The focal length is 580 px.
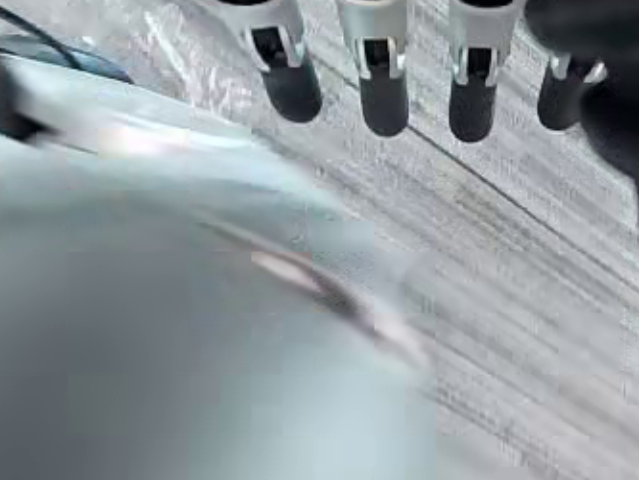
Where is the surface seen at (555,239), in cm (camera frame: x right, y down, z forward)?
(26.7, -0.1, 62.3)

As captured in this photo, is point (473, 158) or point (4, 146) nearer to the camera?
point (4, 146)

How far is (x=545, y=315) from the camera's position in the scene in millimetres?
617

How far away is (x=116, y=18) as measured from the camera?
56.6 centimetres

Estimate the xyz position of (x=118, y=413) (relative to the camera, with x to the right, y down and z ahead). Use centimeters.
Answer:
(-4.9, 4.3, 16.0)

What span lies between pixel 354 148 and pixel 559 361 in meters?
0.33

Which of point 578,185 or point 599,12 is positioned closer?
point 599,12

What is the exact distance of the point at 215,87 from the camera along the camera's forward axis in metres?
0.58

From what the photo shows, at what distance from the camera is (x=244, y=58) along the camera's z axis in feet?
1.92

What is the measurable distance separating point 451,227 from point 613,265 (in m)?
0.21

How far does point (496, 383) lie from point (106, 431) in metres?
0.52

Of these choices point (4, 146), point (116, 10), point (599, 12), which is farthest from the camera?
point (116, 10)

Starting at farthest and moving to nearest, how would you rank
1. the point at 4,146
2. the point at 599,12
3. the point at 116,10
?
the point at 116,10
the point at 4,146
the point at 599,12

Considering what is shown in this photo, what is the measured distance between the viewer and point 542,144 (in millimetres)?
626

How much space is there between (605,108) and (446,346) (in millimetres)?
571

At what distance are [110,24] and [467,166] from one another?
35.7 centimetres

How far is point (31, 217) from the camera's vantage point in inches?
6.90

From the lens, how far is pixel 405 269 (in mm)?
599

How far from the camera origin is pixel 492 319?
0.61 m

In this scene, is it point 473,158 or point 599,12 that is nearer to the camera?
point 599,12

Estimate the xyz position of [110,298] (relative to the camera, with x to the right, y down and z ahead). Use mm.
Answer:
(-55, 16, 176)

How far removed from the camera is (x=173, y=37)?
0.57 meters

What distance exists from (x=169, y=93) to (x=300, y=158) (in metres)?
0.13
